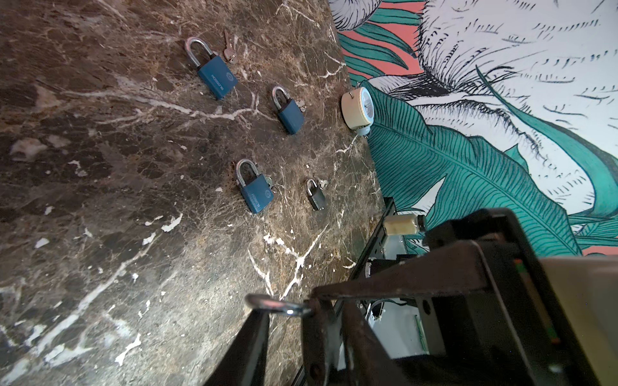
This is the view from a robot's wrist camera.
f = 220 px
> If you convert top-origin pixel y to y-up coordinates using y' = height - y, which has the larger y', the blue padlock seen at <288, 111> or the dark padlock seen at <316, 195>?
the blue padlock
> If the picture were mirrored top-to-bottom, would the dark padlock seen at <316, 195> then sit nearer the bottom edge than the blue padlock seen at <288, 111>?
no
